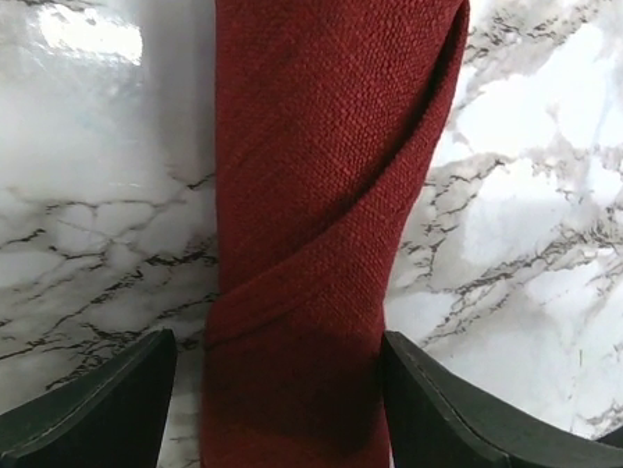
Q1. Compared with the jaws, is the dark red napkin at pixel (342, 29) on the left or the right?
A1. right

Q2. How much more must the gripper move forward for its fingers to be level with the dark red napkin at pixel (342, 29)? No need to be exact.
A2. 2cm

